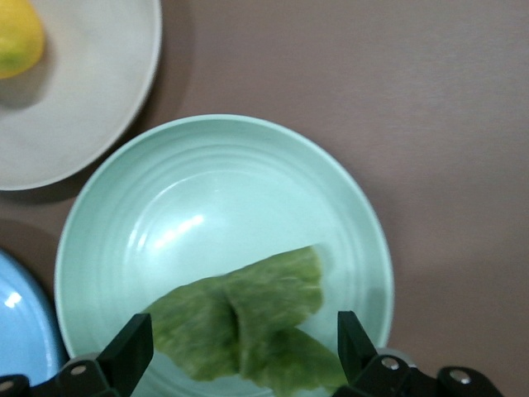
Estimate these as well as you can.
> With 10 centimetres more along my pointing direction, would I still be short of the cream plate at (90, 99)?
Nope.
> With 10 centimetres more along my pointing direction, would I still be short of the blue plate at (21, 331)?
Nope.
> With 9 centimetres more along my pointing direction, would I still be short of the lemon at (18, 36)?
Nope.
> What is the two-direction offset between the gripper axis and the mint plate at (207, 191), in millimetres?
To center the mint plate at (207, 191) on the tool axis, the gripper moves 26 millimetres to the left and 60 millimetres up.
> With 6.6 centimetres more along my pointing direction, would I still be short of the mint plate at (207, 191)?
Nope.
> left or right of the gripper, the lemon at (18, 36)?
To grasp the lemon at (18, 36), the jaws have to slide left.
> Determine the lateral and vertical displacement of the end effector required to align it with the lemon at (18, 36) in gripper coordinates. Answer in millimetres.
To center the lemon at (18, 36) on the tool axis, the gripper moves 135 millimetres to the left and 152 millimetres up.
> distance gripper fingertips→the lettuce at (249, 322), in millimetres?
Measured at the fingertips, my distance to the lettuce at (249, 322) is 14 millimetres.
